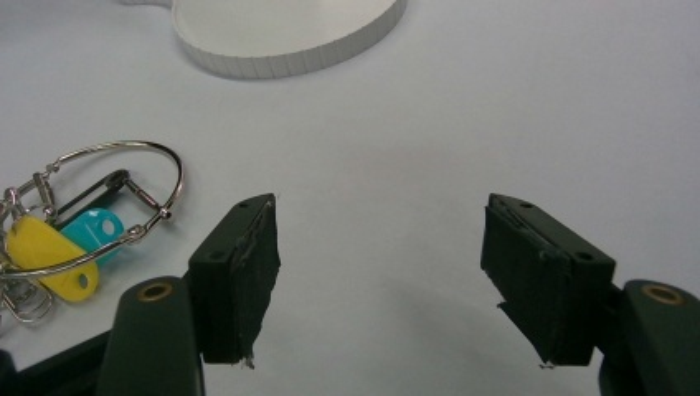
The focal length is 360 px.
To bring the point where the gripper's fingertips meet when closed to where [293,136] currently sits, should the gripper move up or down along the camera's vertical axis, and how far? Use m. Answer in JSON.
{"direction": "up", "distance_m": 0.039}

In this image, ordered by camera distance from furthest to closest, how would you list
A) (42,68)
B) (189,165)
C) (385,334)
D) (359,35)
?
1. (42,68)
2. (359,35)
3. (189,165)
4. (385,334)

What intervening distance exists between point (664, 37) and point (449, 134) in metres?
0.141

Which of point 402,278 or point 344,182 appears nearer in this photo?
point 402,278

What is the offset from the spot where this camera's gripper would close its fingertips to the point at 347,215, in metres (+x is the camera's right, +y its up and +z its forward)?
(-0.010, -0.001, 0.049)

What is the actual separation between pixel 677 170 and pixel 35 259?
275 mm

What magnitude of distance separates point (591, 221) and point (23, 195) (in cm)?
27.9

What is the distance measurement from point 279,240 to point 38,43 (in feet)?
0.920

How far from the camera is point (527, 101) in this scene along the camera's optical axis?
0.610 feet

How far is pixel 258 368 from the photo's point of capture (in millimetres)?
131

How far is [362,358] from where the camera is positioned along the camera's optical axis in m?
0.129

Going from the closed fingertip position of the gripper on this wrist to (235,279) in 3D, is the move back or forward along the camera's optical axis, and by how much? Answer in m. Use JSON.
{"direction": "back", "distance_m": 0.045}

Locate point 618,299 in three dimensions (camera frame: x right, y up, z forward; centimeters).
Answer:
(4.9, -1.9, 6.5)

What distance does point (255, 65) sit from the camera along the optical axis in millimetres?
216

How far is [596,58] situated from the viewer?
0.648 feet

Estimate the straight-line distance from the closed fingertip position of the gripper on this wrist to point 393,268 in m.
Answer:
0.041

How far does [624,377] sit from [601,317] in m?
0.010

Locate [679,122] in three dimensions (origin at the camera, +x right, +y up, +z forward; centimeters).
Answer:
(15.5, 3.5, 16.8)

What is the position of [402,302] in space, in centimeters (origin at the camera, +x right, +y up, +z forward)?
(2.0, -4.0, 13.8)

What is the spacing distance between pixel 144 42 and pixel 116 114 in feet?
0.249

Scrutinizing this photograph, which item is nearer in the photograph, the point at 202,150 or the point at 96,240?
the point at 96,240

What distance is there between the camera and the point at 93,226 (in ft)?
0.497

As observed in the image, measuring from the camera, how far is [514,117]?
181 millimetres

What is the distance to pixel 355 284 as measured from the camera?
14.4 centimetres

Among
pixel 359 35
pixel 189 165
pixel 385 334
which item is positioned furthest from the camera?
pixel 359 35

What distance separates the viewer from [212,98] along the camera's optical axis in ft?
0.714
